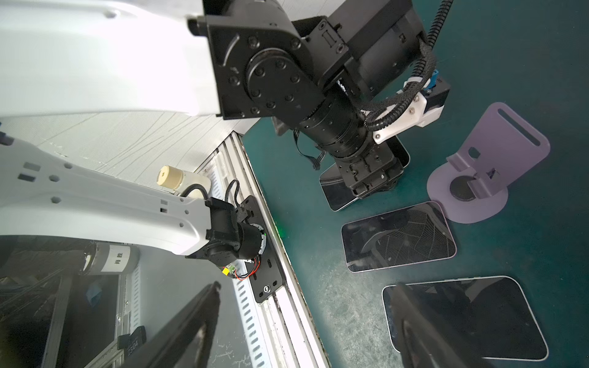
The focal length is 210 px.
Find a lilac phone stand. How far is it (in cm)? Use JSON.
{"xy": [504, 147], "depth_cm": 19.3}
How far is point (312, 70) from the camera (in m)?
0.145
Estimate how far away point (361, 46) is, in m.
0.160
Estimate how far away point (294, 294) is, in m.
0.353
